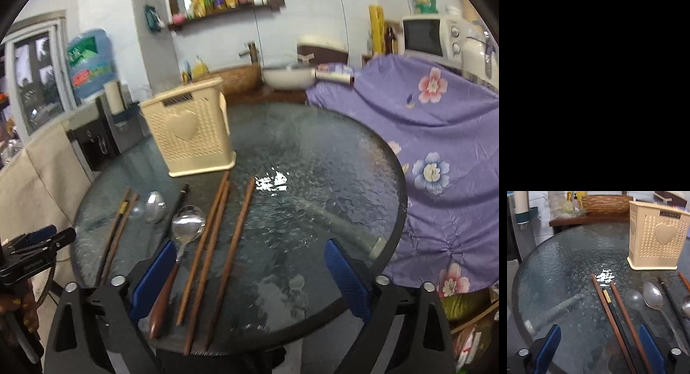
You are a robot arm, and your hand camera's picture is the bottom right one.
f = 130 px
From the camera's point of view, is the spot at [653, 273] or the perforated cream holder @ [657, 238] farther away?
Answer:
spot at [653, 273]
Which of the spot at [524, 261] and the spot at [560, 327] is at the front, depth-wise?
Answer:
spot at [560, 327]
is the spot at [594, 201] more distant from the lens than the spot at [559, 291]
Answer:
Yes
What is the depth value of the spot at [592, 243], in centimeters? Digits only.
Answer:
45.9
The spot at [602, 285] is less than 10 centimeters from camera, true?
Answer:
No
